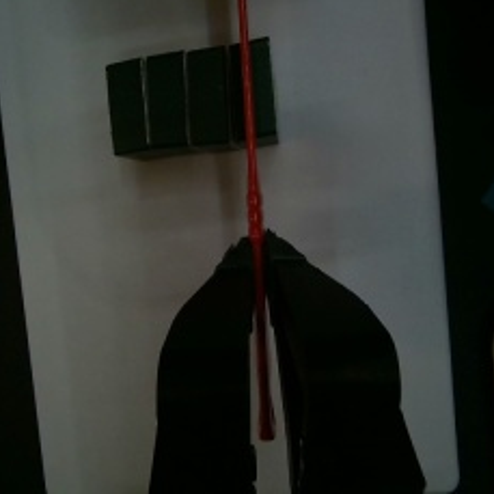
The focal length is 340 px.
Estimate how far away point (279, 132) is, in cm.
20.4
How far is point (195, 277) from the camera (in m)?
0.218
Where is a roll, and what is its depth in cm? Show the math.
Position in the image: (180, 100)
Edges: (143, 100), (184, 99)
Size in the image = sqrt((184 - 143)^2 + (100 - 99)^2) = 41 px
Real size ≈ 2.2 cm
Distance from the camera = focal length * real size / size in the image = 340 * 2.2 / 41 = 18.2 cm
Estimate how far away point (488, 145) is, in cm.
18.5
